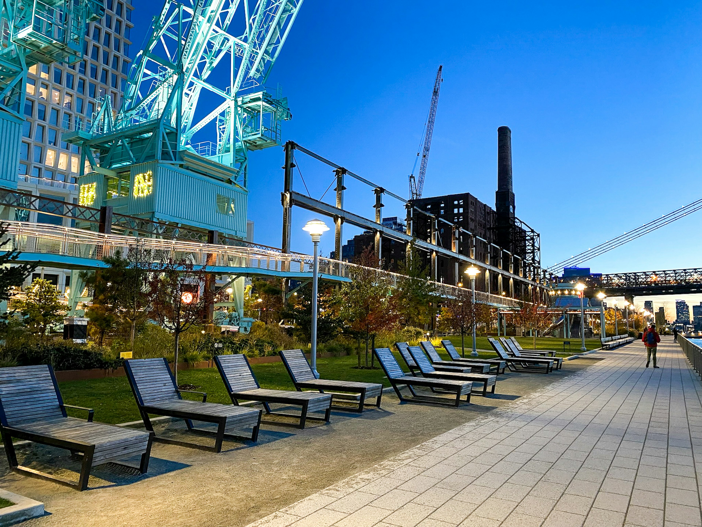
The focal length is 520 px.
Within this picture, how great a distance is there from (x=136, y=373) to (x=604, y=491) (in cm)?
588

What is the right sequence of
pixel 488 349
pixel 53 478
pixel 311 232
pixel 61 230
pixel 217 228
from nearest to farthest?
pixel 53 478 → pixel 311 232 → pixel 61 230 → pixel 488 349 → pixel 217 228

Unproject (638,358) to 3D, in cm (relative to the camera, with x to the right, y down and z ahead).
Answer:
(1478, 490, 2673)

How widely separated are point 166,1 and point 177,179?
17735 millimetres

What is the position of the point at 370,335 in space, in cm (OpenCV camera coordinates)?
(70, 257, 1869)

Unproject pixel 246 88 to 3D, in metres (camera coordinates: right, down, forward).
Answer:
(-10.40, -17.36, 51.59)

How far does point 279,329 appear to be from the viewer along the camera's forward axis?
2639 cm

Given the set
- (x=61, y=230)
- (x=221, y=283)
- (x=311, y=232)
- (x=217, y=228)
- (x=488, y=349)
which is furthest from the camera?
(x=221, y=283)

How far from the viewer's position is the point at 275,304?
125ft

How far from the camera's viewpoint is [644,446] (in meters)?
7.09

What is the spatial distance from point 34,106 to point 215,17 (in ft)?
108

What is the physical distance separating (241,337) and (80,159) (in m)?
45.3

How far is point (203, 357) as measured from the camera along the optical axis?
16500 millimetres

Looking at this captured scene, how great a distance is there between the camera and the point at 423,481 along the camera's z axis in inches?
211

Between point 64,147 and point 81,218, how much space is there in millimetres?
45679

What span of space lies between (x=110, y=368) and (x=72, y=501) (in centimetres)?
986

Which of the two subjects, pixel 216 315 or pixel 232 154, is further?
pixel 232 154

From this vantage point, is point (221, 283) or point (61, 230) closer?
point (61, 230)

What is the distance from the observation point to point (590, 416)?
948 cm

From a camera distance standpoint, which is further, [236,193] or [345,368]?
[236,193]

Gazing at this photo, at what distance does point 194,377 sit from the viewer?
13.6 m

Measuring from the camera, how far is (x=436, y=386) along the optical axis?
1055cm

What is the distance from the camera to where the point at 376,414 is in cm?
936
